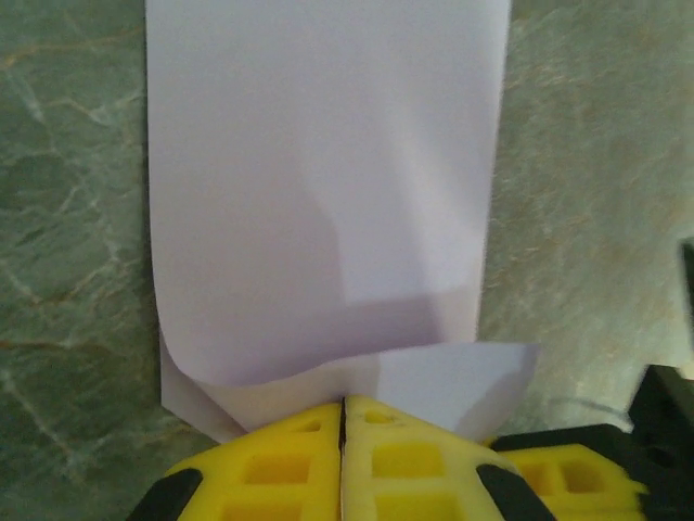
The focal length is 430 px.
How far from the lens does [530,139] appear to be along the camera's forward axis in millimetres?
145

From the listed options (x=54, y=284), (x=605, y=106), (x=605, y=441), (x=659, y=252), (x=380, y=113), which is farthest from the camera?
(x=659, y=252)

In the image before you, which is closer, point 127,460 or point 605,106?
point 127,460

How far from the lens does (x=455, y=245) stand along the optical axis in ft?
0.413

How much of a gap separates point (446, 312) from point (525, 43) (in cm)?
8.9

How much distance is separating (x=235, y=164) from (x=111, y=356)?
0.040m

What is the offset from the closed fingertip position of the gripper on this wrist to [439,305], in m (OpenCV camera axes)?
(0.027, -0.022, 0.031)

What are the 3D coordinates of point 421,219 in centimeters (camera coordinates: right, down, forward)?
(2.1, -1.1, 11.5)

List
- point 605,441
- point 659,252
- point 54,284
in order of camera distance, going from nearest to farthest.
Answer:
1. point 54,284
2. point 605,441
3. point 659,252

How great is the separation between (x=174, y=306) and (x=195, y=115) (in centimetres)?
3.4

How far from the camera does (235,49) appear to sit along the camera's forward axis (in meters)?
0.077

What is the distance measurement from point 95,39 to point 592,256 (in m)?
0.202

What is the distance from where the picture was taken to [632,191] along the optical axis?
0.706ft

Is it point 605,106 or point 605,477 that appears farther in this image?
point 605,106

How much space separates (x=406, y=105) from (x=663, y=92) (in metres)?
0.201

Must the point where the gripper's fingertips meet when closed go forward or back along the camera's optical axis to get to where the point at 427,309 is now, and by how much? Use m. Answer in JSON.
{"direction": "forward", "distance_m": 0.028}

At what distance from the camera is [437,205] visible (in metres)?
0.119

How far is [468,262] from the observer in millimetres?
131

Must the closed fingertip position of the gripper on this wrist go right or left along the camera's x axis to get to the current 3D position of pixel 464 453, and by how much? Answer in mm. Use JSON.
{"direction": "right", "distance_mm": 18}

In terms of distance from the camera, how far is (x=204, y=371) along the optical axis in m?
0.081

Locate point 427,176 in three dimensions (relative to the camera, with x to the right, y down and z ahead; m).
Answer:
(0.023, -0.023, 0.114)

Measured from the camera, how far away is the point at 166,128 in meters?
0.071

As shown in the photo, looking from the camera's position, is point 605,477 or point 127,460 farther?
point 605,477

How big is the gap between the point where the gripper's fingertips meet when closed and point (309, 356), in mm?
16

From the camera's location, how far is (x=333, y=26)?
8.9cm

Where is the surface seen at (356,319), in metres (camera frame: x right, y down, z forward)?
(0.003, 0.014, 0.104)

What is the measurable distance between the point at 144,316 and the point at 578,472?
12.0 centimetres
